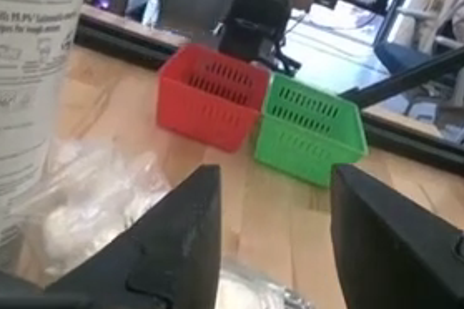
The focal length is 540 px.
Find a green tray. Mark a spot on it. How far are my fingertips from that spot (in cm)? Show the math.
Where the fingertips would meet: at (284, 189), depth ≈ 11.0 cm
Green tray: at (310, 138), depth ≈ 53.1 cm
Forward = object depth - fingertip depth = 53.1 - 11.0 = 42.1 cm
Right of the fingertips ≈ 6.4 cm
Down from the fingertips ≈ 2.4 cm
Straight-line distance = √(forward² + right² + down²) = √(42.1² + 6.4² + 2.4²) = 42.7 cm
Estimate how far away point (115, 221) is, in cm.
30.6
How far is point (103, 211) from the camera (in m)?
0.310
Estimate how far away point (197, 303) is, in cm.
7.1
